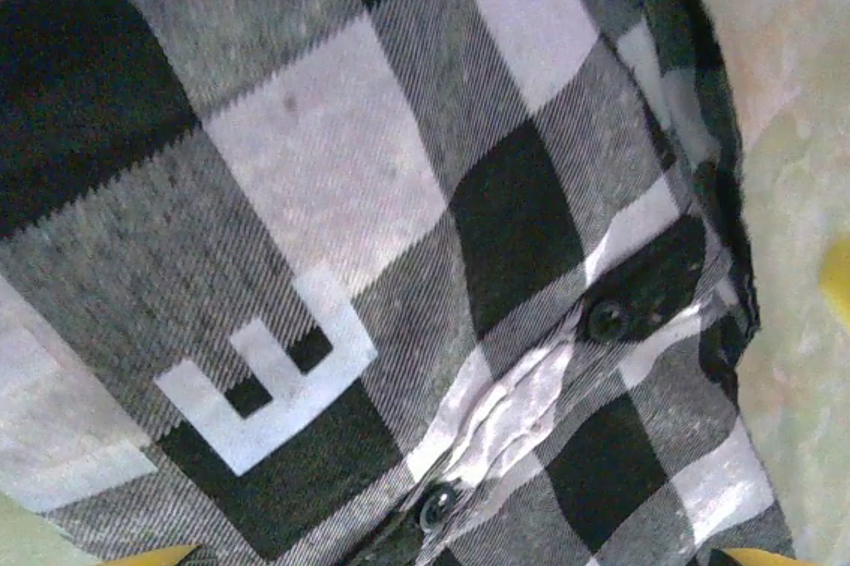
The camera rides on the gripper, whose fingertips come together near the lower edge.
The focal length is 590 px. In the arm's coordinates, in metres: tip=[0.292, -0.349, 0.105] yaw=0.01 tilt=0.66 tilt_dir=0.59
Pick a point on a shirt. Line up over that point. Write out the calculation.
Shirt: at (366, 295)
Spot straight below the gripper: (362, 466)
Gap right in the image ≈ -0.001 m
Gap up in the image ≈ 0.038 m
Image right, in the arm's axes = (cos(yaw), sin(yaw)) = (cos(0.01), sin(0.01)) = (1.000, 0.010)
Image up, in the arm's axes = (-sin(yaw), cos(yaw)) = (-0.010, 1.000)
Move = gap right · image right + gap up · image up = -0.001 · (1.000, 0.010) + 0.038 · (-0.010, 1.000) = (-0.001, 0.038) m
New position = tip + move = (0.292, -0.349) + (-0.001, 0.038) = (0.291, -0.311) m
Length of the move = √((-0.001)² + 0.038²) = 0.038 m
Lined up before the move (within 0.02 m)? 0.038 ≥ 0.02, so no
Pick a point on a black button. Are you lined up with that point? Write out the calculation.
Black button: at (439, 502)
Spot straight below the gripper: (362, 466)
Gap right in the image ≈ 0.023 m
Gap up in the image ≈ -0.015 m
Image right, in the arm's axes = (cos(yaw), sin(yaw)) = (cos(0.01), sin(0.01)) = (1.000, 0.010)
Image up, in the arm's axes = (-sin(yaw), cos(yaw)) = (-0.010, 1.000)
Move = gap right · image right + gap up · image up = 0.023 · (1.000, 0.010) + (-0.015) · (-0.010, 1.000) = (0.023, -0.015) m
New position = tip + move = (0.292, -0.349) + (0.023, -0.015) = (0.315, -0.364) m
Length of the move = √(0.023² + (-0.015)²) = 0.027 m
Lined up (within 0.02 m)? 0.027 ≥ 0.02, so no
